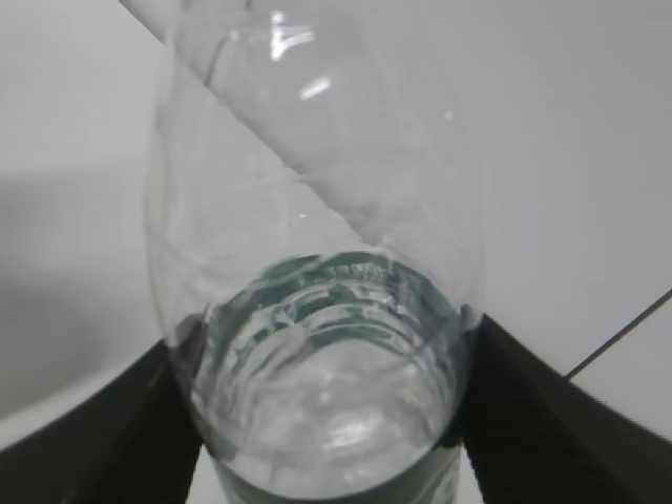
What is the direct line distance between the surface at (500,111) and the surface at (244,160)? Roughly is fine. Spell it out.
seventeen centimetres
What is the direct line distance between the surface at (83,24) and the surface at (96,183)? Roughly is fine. Spell it out.
twenty-two centimetres
What is the direct line distance between the surface at (133,450) and the surface at (529,253)? Roughly is fine. Spell it out.
thirty-one centimetres
